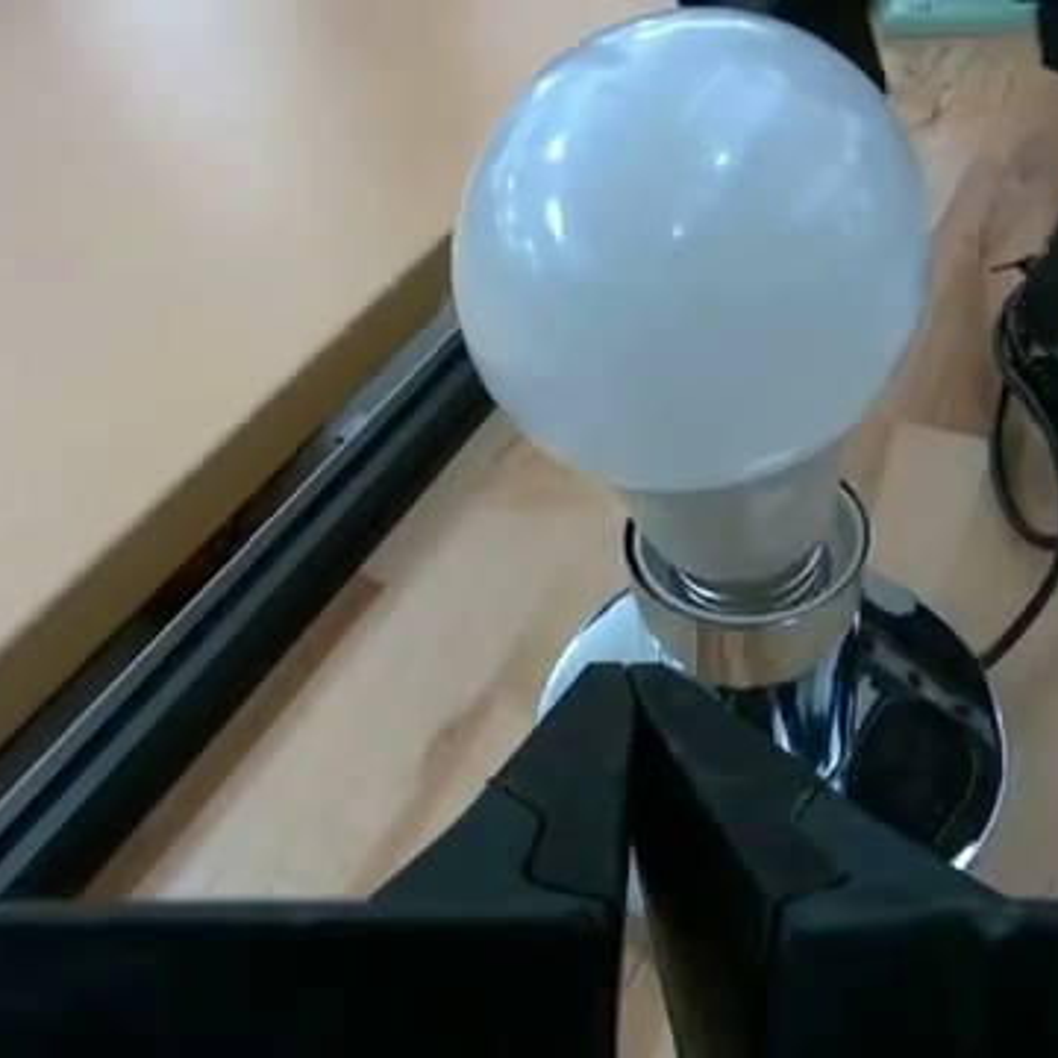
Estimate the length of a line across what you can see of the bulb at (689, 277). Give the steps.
Real size: about 5.0 cm
Opposite edges: (469, 179), (890, 367)
Size in pixels = sqrt((890 - 469)^2 + (367 - 179)^2) = 461 px
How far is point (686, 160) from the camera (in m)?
0.092
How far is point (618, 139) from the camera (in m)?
0.094
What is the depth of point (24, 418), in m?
0.354
